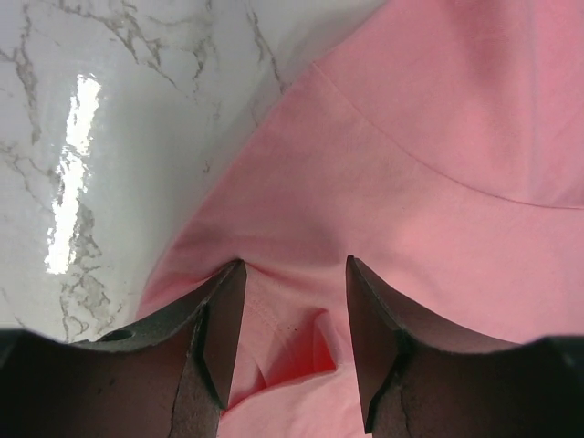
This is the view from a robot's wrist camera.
The range from the camera to point 221,238 is 140 mm.
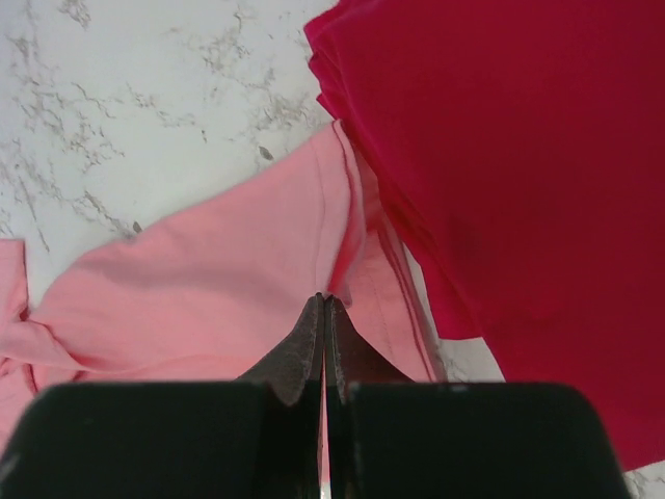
The range from the camera to point 200,26 is 286 mm.
